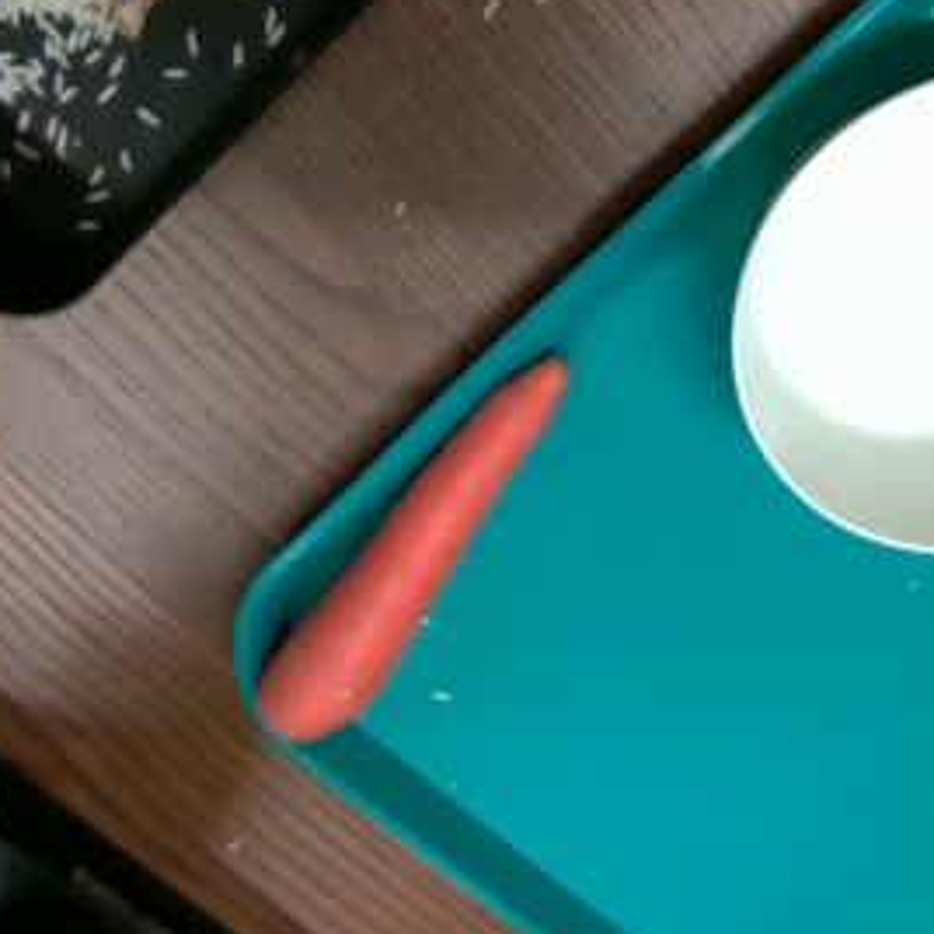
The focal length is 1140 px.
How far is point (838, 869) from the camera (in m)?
0.380
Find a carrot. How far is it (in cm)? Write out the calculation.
Position in the image: (339, 656)
Edge pixels: (279, 734), (566, 366)
Apparent span = √((566 - 279)² + (734 - 366)²) = 467 px
Actual span ≈ 13.4 cm
Depth = focal length × actual span / apparent span = 1140 × 13.4 / 467 = 32.7 cm
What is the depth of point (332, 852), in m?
0.383
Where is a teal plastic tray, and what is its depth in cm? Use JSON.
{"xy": [726, 768], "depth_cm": 36.6}
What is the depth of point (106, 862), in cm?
38.2
